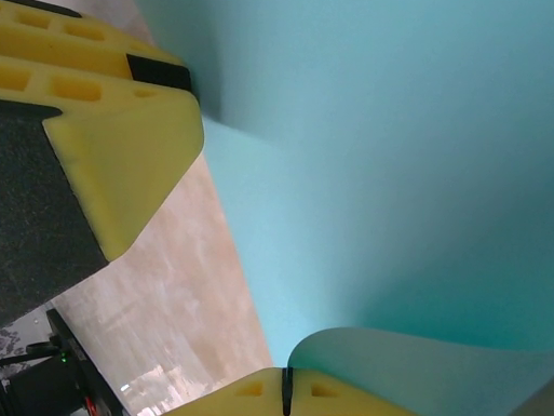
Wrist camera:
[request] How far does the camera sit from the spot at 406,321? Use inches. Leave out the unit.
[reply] 3.4
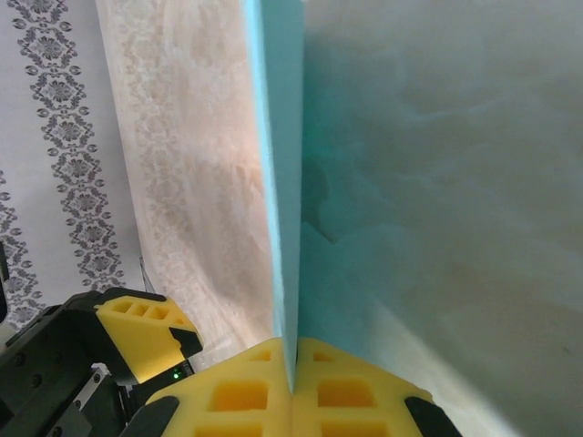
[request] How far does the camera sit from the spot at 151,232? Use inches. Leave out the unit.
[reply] 19.2
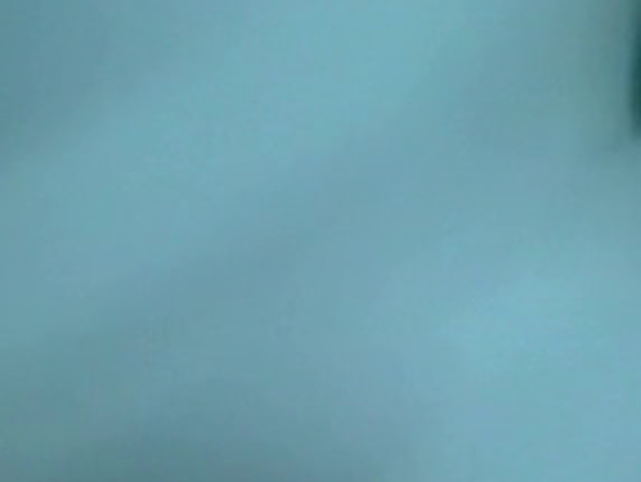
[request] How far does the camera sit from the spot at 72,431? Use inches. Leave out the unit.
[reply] 3.5
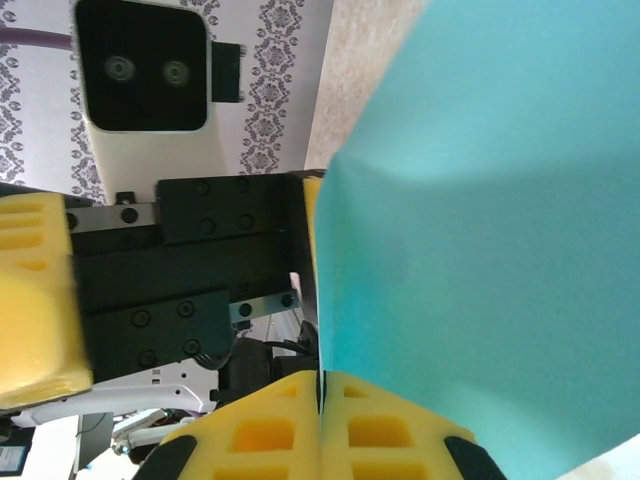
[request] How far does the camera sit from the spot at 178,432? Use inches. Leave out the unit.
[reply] 2.6
